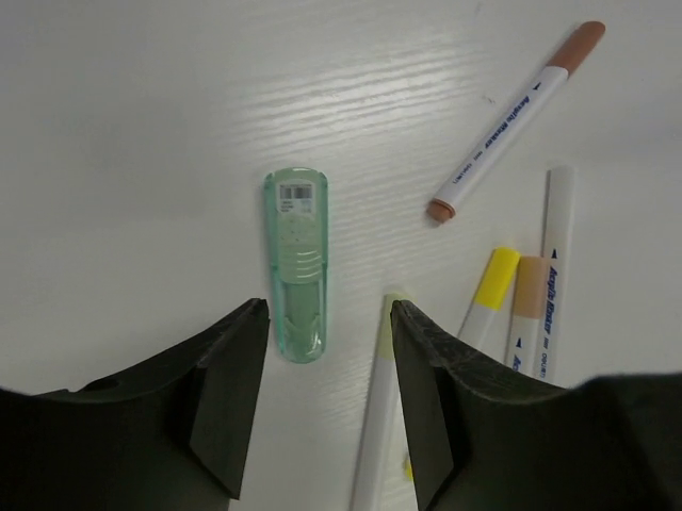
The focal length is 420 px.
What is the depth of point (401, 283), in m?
0.195
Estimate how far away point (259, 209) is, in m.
0.181
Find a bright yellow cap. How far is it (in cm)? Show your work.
Location: (498, 276)
Edges: (486, 306), (510, 248)
Size in pixels = √((510 − 486)² + (306 − 248)²) = 63 px
True size ≈ 3.0 cm
Distance from the camera = focal length × true size / size in pixels = 420 × 3.0 / 63 = 20.0 cm
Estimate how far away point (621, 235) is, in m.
0.214
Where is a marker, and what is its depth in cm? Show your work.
Location: (583, 39)
Edges: (433, 218), (597, 21)
Size in pixels = √((597 − 433)² + (218 − 21)²) = 256 px
True size ≈ 12.4 cm
Distance from the camera = focal length × true size / size in pixels = 420 × 12.4 / 256 = 20.3 cm
